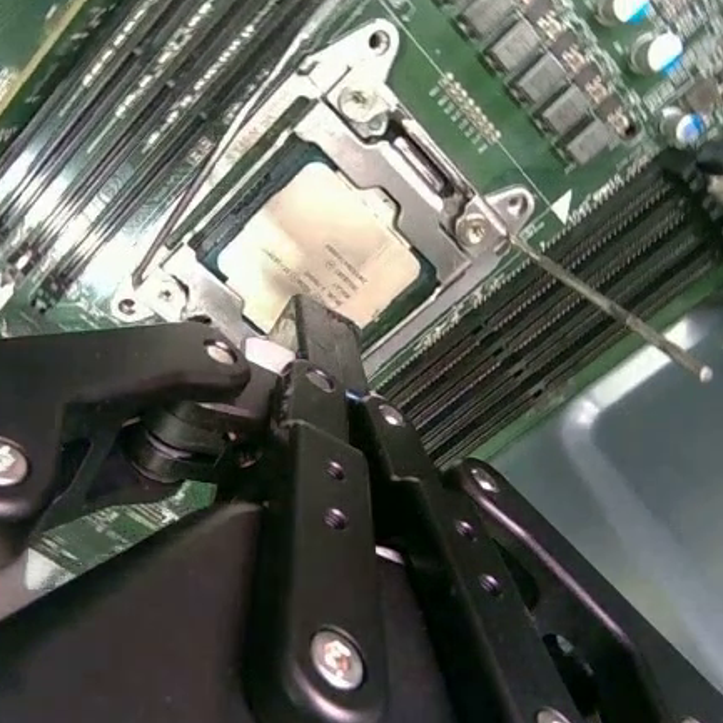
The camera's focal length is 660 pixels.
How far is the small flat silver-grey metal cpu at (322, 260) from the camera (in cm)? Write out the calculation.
Real size ≈ 4.7 cm
Endpoints: (256, 323), (383, 202)
Size in pixels = sqrt((383 - 256)^2 + (323 - 202)^2) = 175 px
Depth = focal length * real size / size in pixels = 660 * 4.7 / 175 = 17.7 cm
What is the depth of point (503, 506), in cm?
11.5
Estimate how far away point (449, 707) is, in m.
0.074
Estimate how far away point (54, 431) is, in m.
0.080
